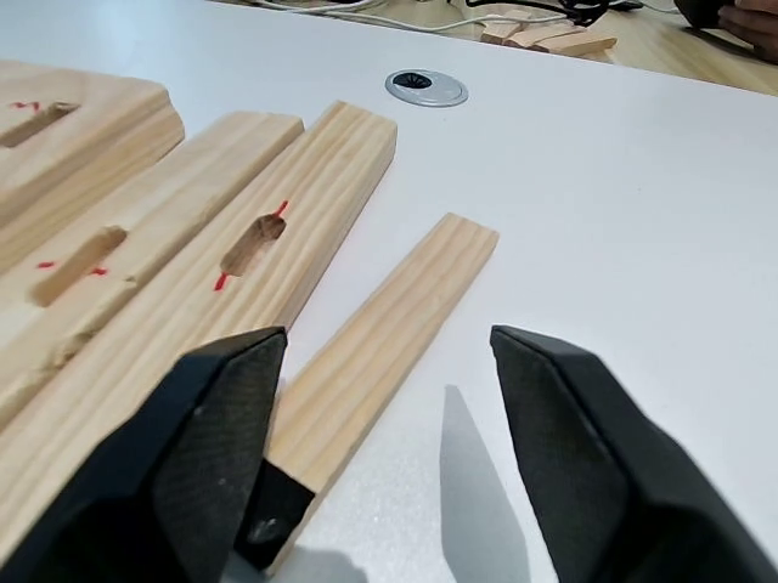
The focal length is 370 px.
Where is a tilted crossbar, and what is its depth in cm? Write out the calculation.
Location: (389, 329)
Opposite edges: (314, 358), (385, 406)
Size in pixels = sqrt((385 - 314)**2 + (406 - 358)**2) = 86 px
Physical size ~ 2.8 cm
Depth = focal length * physical size / size in pixels = 370 * 2.8 / 86 = 12.0 cm
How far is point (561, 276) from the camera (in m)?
0.15
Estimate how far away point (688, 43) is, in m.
0.45
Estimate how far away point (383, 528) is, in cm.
9.1
